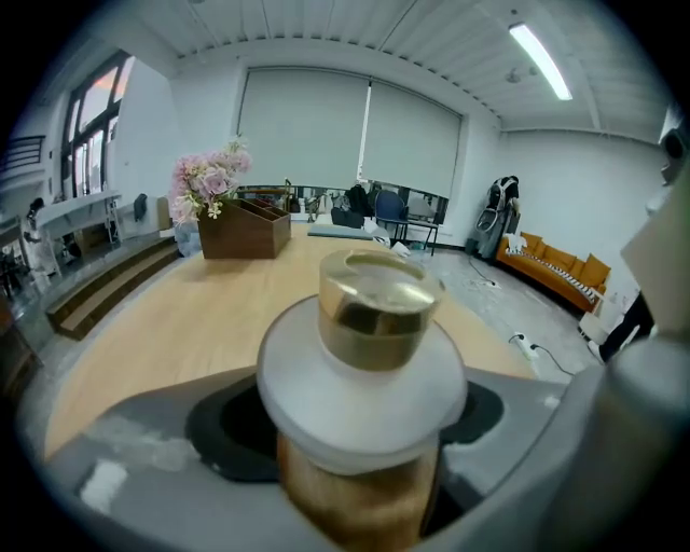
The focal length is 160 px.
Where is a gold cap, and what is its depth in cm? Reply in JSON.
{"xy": [389, 325], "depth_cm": 6.2}
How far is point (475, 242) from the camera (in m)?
2.479
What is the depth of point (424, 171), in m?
2.073
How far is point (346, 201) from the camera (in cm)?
201.1
